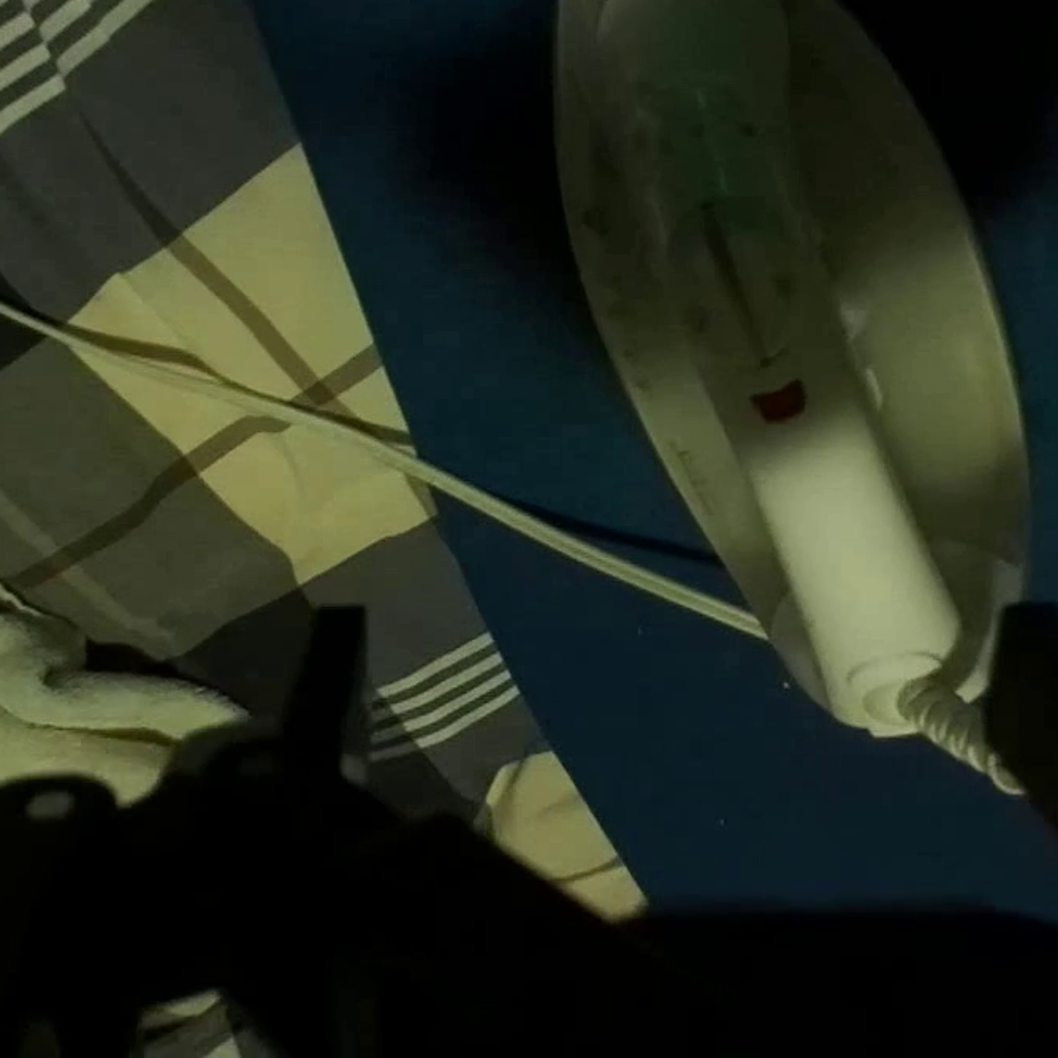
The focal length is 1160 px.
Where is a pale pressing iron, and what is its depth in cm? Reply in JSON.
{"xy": [767, 216], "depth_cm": 24.7}
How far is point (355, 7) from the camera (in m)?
0.351
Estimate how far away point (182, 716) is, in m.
0.553
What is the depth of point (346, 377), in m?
0.441
